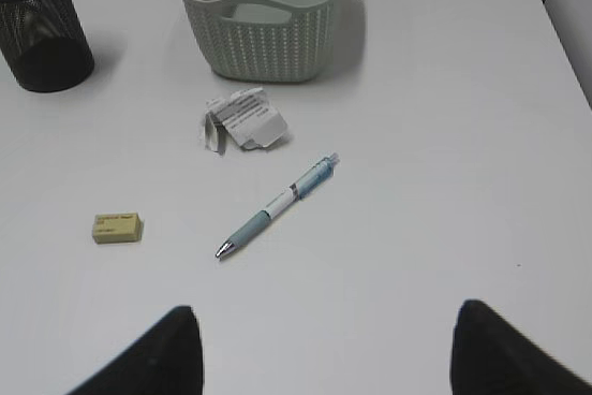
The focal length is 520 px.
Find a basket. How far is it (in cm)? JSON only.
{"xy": [253, 38], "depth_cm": 48.4}
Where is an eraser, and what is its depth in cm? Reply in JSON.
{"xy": [111, 227], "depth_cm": 40.5}
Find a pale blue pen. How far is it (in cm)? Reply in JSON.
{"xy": [323, 170], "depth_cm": 45.3}
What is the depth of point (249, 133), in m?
0.465
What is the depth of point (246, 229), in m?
0.409
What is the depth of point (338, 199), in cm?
44.2
